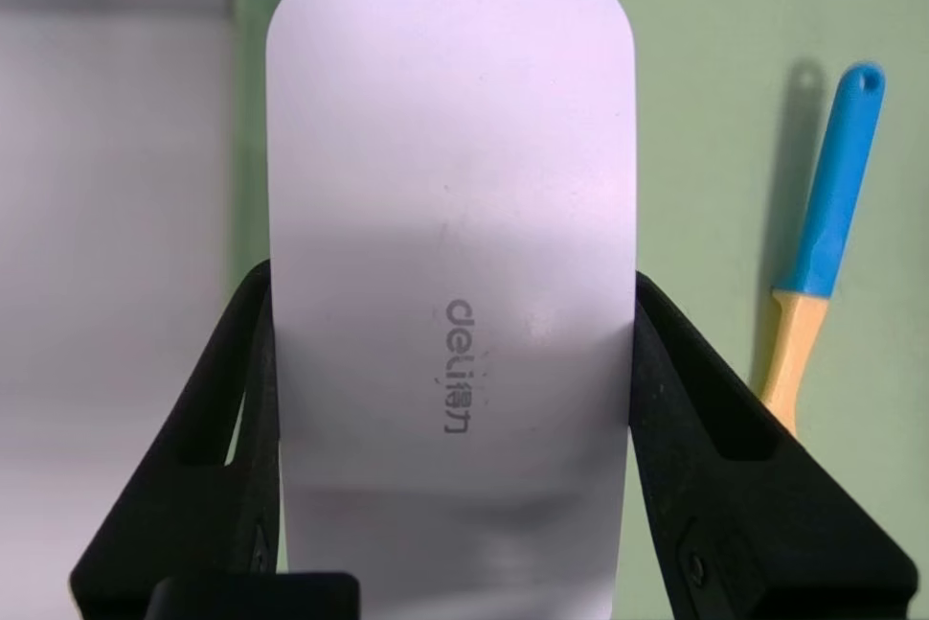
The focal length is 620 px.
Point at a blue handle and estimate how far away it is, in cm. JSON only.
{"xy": [859, 89], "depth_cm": 19.6}
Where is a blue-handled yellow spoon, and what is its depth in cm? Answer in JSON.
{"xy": [804, 293], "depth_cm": 20.3}
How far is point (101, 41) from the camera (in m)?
0.21
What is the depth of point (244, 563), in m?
0.08
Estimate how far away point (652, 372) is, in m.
0.11
